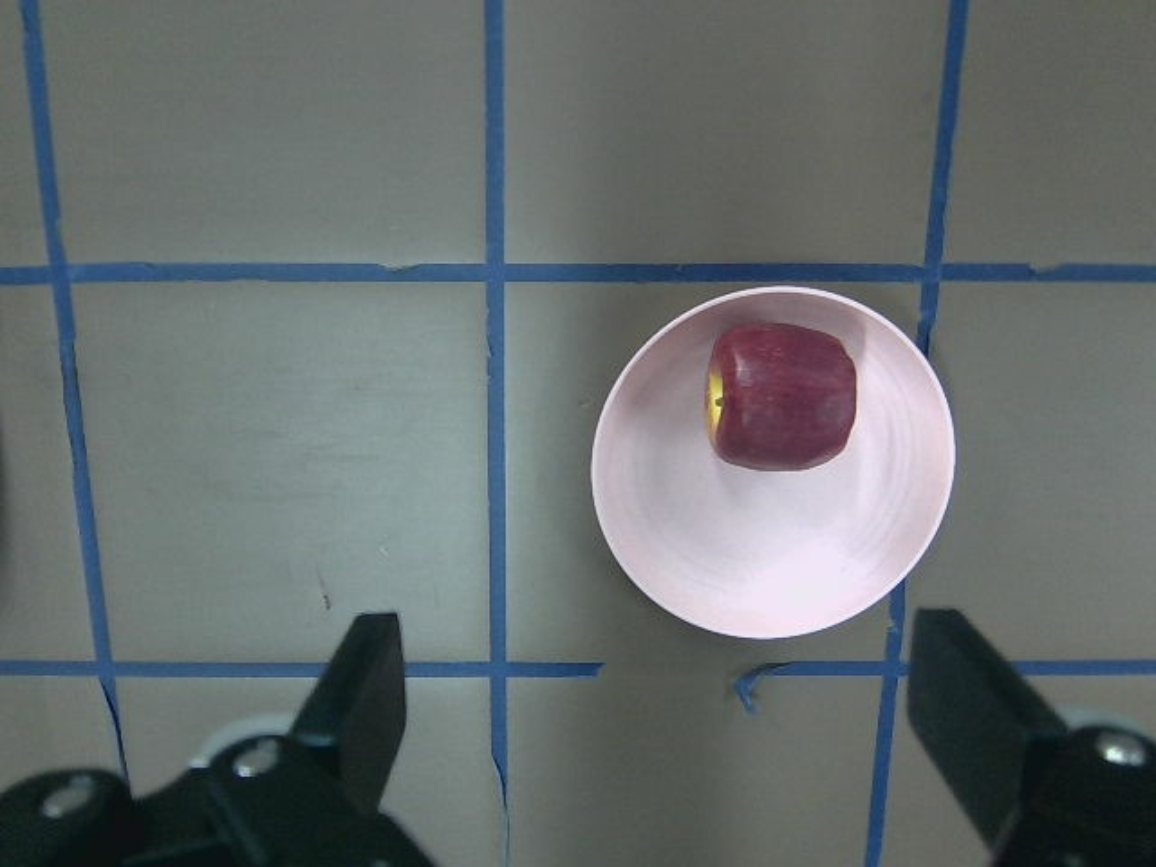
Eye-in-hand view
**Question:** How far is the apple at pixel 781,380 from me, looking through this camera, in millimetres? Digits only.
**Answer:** 396

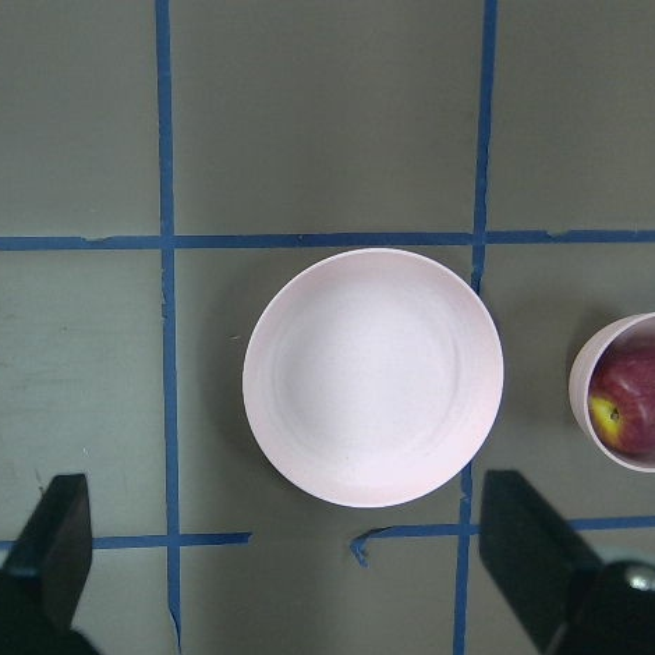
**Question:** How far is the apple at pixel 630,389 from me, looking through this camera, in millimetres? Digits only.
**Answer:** 461

